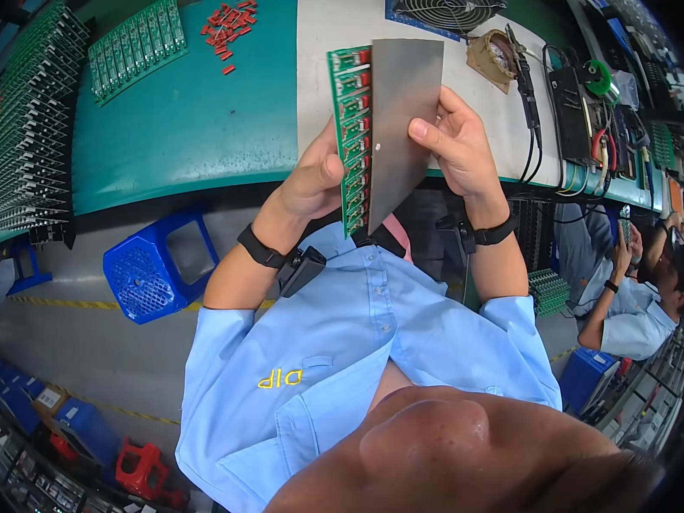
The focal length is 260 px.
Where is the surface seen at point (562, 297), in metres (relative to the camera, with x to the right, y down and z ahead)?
(0.721, 0.134, 0.623)

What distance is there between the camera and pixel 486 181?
23.2cm

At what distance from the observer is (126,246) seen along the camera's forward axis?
0.565 metres

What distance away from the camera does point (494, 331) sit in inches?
11.34

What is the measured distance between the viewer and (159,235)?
60.9 cm

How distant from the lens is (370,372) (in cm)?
21.7

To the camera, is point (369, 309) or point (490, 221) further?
point (369, 309)

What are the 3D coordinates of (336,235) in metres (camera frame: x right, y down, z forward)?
(-0.010, -0.039, 0.501)

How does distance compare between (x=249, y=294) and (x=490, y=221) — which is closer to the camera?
(x=490, y=221)

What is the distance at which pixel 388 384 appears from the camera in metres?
0.230

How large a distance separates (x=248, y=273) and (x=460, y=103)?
319mm

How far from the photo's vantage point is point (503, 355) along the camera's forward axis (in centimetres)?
24.9

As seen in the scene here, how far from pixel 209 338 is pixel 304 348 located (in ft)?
0.389

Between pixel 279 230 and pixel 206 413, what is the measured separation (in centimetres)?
20.8

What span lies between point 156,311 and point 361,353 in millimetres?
671

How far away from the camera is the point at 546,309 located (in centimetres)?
62.9

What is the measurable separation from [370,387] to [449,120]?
0.920 feet

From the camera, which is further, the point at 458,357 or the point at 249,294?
the point at 249,294

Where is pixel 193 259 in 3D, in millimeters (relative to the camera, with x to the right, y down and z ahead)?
(-667, 15, 1051)

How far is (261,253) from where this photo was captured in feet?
0.987

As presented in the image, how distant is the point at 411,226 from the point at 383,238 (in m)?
0.064
